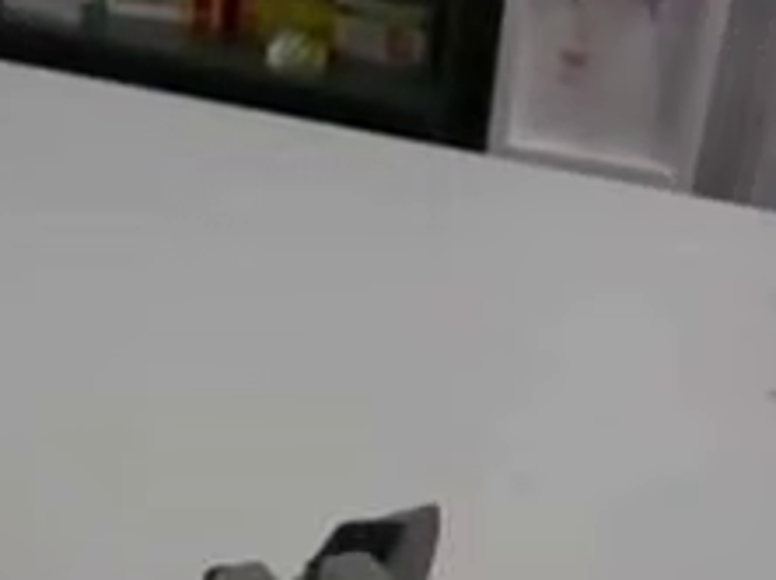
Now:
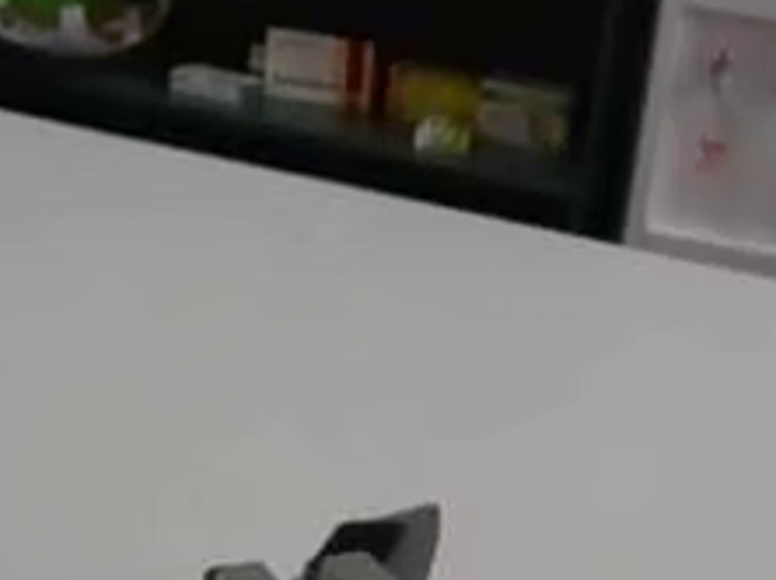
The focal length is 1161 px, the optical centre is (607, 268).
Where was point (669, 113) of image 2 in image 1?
[528, 24]
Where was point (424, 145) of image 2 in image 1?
[278, 61]
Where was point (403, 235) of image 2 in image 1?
[215, 142]
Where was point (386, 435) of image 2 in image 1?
[178, 343]
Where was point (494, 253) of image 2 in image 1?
[312, 158]
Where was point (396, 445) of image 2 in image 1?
[189, 354]
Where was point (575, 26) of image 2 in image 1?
out of view
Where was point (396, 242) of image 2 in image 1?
[207, 149]
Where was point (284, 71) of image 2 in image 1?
out of view
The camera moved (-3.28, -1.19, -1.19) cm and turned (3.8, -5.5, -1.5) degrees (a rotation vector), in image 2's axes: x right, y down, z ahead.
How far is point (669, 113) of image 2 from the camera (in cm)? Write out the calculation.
Same point in image 1: (528, 24)
Lens distortion: small
Corrected for the turn = (528, 24) rotated by (-3.8, 5.5, 1.5) degrees = (645, 103)
Parallax in x = 645 − 669 = -24 px
Pixels from centre = 645 − 607 = 38 px
Depth = (focal length × move right − pixels from centre × move ahead) / parallax = (1161 × (-3.28) − 38 × (-1.19)) / (-24) = (-3808.08 − (-45.22)) / (-24) = -3762.86 / (-24) = 156.8 cm
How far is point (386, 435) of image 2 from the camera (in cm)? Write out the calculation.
Same point in image 1: (178, 343)
Lens distortion: small
Corrected for the turn = (178, 343) rotated by (-3.8, 5.5, 1.5) degrees = (296, 408)
Parallax in x = 296 − 386 = -90 px
Pixels from centre = 296 − 607 = -311 px
Depth = (focal length × move right − pixels from centre × move ahead) / parallax = (1161 × (-3.28) − (-311) × (-1.19)) / (-90) = (-3808.08 − 370.09) / (-90) = -4178.17 / (-90) = 46.4 cm
